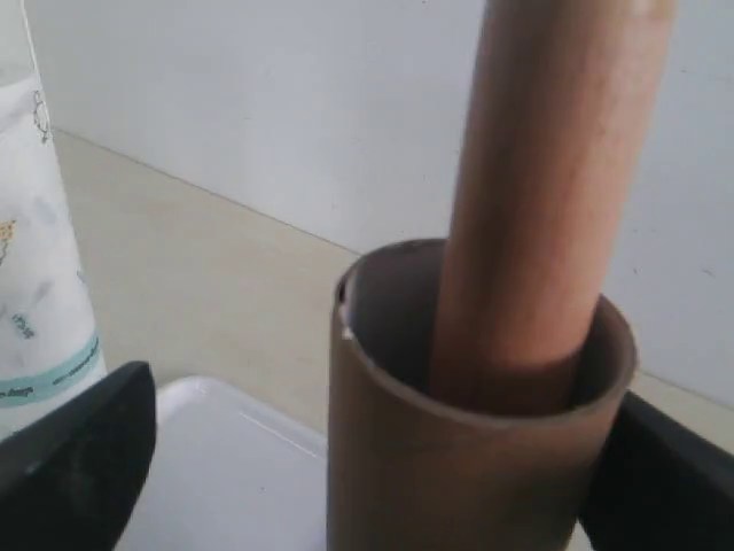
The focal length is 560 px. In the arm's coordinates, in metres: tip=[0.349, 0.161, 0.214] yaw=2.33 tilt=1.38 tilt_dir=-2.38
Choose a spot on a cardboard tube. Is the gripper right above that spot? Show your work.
Cardboard tube: at (567, 74)
Where the gripper would land: (362, 402)
Offset right in the picture ≈ 0.022 m
Offset up in the picture ≈ -0.016 m, ignoring height (the point only appears above the landing spot because of the viewpoint)
Picture right, in the arm's axes = (cos(yaw), sin(yaw)) = (cos(2.33), sin(2.33)) = (-0.688, 0.725)
Picture up, in the arm's axes = (-sin(yaw), cos(yaw)) = (-0.725, -0.688)
Move = offset right * picture right + offset up * picture up = 0.022 * (-0.688, 0.725) + (-0.016) * (-0.725, -0.688) = (-0.004, 0.027) m
New position = tip + move = (0.349, 0.161) + (-0.004, 0.027) = (0.345, 0.188) m
Length of the move = sqrt((-0.004)^2 + 0.027^2) = 0.027 m
Lined up (within 0.02 m)? 0.027 >= 0.02, so no
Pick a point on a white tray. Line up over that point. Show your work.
White tray: at (237, 476)
Where the gripper would land: (362, 402)
Offset right in the picture ≈ -0.077 m
Offset up in the picture ≈ 0.161 m, ignoring height (the point only appears below the landing spot because of the viewpoint)
Picture right, in the arm's axes = (cos(yaw), sin(yaw)) = (cos(2.33), sin(2.33)) = (-0.688, 0.725)
Picture up, in the arm's axes = (-sin(yaw), cos(yaw)) = (-0.725, -0.688)
Move = offset right * picture right + offset up * picture up = -0.077 * (-0.688, 0.725) + 0.161 * (-0.725, -0.688) = (-0.064, -0.167) m
New position = tip + move = (0.349, 0.161) + (-0.064, -0.167) = (0.285, -0.006) m
Length of the move = sqrt((-0.064)^2 + (-0.167)^2) = 0.179 m
Lined up already (within 0.02 m)? 0.179 >= 0.02, so no
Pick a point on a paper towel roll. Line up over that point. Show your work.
Paper towel roll: at (52, 361)
Where the gripper would land: (362, 402)
Offset right in the picture ≈ -0.184 m
Offset up in the picture ≈ 0.178 m
Picture right, in the arm's axes = (cos(yaw), sin(yaw)) = (cos(2.33), sin(2.33)) = (-0.688, 0.725)
Picture up, in the arm's axes = (-sin(yaw), cos(yaw)) = (-0.725, -0.688)
Move = offset right * picture right + offset up * picture up = -0.184 * (-0.688, 0.725) + 0.178 * (-0.725, -0.688) = (-0.002, -0.256) m
New position = tip + move = (0.349, 0.161) + (-0.002, -0.256) = (0.347, -0.095) m
Length of the move = sqrt((-0.002)^2 + (-0.256)^2) = 0.256 m
Lined up already (within 0.02 m)? 0.256 >= 0.02, so no
